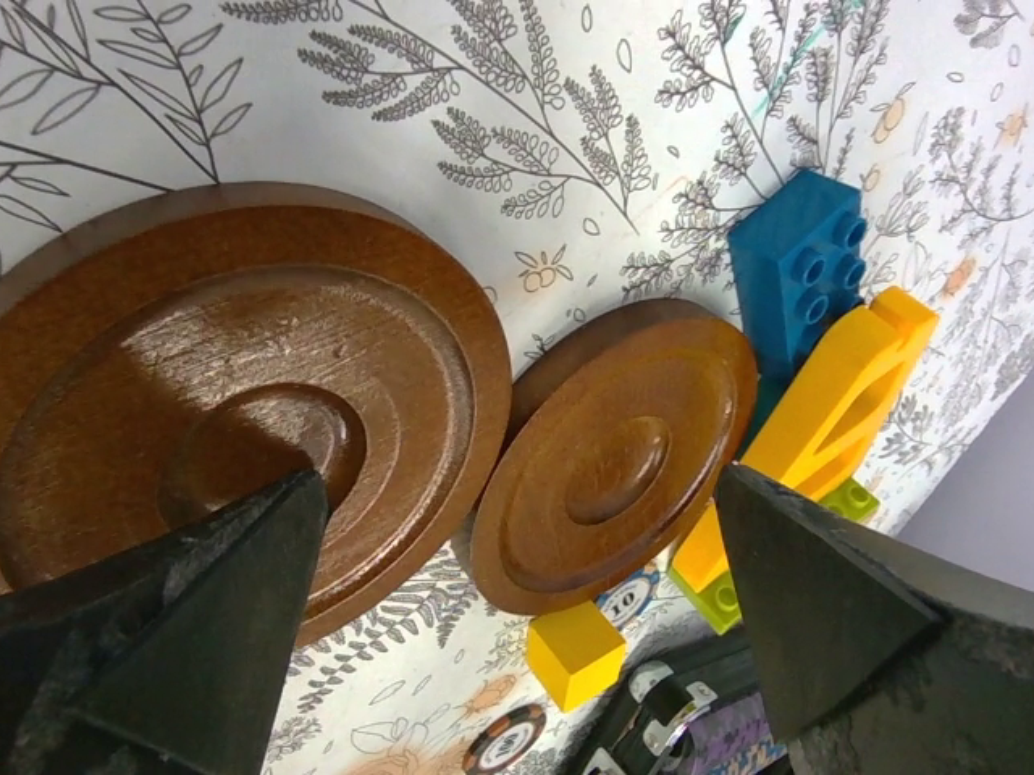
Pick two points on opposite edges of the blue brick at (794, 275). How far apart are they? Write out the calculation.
True size ≈ 3.4 cm
Opposite edges: (737, 286), (862, 264)
Size in the image = √((862 − 737)² + (286 − 264)²) = 127 px
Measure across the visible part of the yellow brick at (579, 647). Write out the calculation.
True size ≈ 3.3 cm
Opposite edges: (535, 674), (613, 628)
Size in the image = √((613 − 535)² + (674 − 628)²) = 91 px
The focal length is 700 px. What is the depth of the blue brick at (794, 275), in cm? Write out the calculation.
Distance from the camera = focal length × true size / size in the image = 700 × 3.4 / 127 = 18.7 cm
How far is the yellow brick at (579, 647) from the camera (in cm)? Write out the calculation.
Distance from the camera = focal length × true size / size in the image = 700 × 3.3 / 91 = 25.4 cm
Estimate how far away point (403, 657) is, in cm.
21.5
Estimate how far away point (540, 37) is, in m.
0.130
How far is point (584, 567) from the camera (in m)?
0.228
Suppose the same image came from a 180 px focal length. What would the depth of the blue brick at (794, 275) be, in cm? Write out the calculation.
Distance from the camera = focal length × true size / size in the image = 180 × 3.4 / 127 = 4.8 cm
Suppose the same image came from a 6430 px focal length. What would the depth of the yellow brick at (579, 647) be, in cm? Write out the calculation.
Distance from the camera = focal length × true size / size in the image = 6430 × 3.3 / 91 = 233.2 cm
